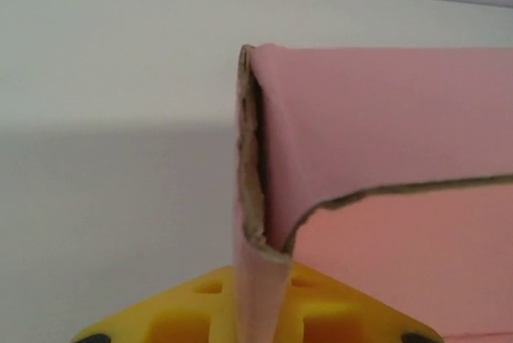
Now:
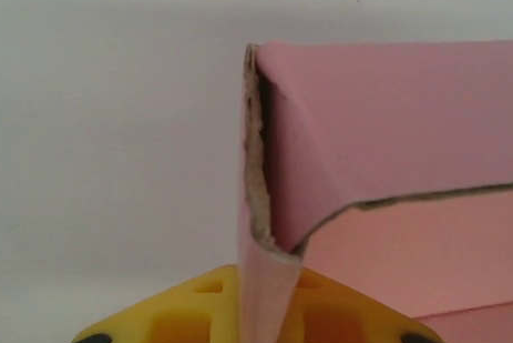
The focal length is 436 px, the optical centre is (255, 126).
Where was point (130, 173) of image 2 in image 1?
[72, 275]
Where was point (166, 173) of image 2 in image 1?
[111, 268]
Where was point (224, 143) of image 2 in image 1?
[165, 229]
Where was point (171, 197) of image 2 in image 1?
[118, 290]
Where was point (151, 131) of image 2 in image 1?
[90, 230]
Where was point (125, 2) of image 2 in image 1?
[52, 118]
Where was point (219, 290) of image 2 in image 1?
on the gripper
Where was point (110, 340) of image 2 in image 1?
on the gripper
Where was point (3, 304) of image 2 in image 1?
out of view
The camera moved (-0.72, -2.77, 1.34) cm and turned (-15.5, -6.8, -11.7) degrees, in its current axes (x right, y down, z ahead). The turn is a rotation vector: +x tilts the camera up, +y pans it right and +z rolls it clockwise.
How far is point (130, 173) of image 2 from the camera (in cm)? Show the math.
Match in image 1: (72, 275)
Lens distortion: small
Without the rotation = (72, 275) rotated by (15.5, 6.8, 11.7) degrees = (124, 118)
Disparity in y = 118 - 173 = -55 px
Pixels from centre = 118 - 126 = -8 px
Depth = (focal length * move down - pixels from centre * move ahead) / disparity = (436 * (-2.77) - (-8) * 1.34) / (-55) = (-1207.72 - (-10.72)) / (-55) = -1197 / (-55) = 21.8 cm
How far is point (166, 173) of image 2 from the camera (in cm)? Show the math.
Match in image 1: (111, 268)
Lens distortion: small
Without the rotation = (111, 268) rotated by (15.5, 6.8, 11.7) degrees = (159, 119)
Disparity in y = 119 - 173 = -54 px
Pixels from centre = 119 - 126 = -7 px
Depth = (focal length * move down - pixels from centre * move ahead) / disparity = (436 * (-2.77) - (-7) * 1.34) / (-54) = (-1207.72 - (-9.38)) / (-54) = -1198.34 / (-54) = 22.2 cm
